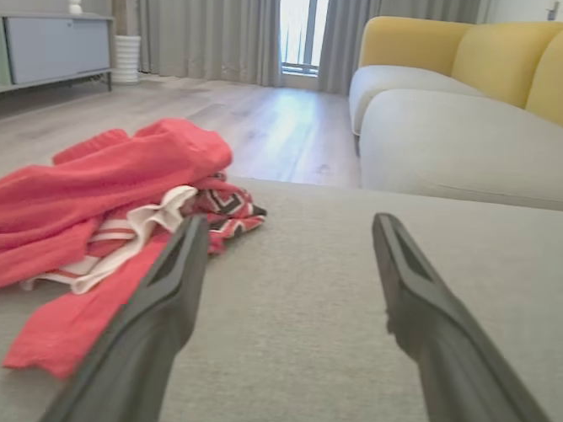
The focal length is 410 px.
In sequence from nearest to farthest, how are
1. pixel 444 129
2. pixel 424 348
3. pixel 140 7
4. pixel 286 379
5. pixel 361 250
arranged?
pixel 424 348
pixel 286 379
pixel 361 250
pixel 444 129
pixel 140 7

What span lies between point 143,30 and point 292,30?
4.468 feet

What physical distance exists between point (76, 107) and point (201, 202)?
236.8 centimetres

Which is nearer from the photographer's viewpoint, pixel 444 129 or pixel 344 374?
pixel 344 374

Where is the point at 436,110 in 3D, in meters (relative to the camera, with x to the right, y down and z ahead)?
(0.427, -0.278, 1.120)

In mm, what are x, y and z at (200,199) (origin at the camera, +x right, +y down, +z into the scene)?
(-70, -11, 359)

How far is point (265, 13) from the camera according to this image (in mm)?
3553

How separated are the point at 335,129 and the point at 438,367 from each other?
2.422m

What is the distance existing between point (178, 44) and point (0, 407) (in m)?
3.969

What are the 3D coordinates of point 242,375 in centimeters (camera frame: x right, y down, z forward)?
(-2.2, 9.1, 23.3)

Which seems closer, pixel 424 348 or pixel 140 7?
pixel 424 348

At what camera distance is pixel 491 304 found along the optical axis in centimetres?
29.3

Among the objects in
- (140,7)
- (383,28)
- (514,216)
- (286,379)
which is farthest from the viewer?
(140,7)

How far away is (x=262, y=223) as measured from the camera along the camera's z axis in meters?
0.379

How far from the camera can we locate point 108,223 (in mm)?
300

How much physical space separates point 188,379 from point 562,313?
25.7cm

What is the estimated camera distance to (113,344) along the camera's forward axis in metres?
0.069

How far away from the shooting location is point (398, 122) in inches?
41.82

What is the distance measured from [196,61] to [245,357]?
3.900 metres

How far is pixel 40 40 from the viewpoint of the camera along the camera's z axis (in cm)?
211.8

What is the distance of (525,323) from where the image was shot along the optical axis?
0.277m

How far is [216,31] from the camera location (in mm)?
3658

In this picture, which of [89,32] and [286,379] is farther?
[89,32]
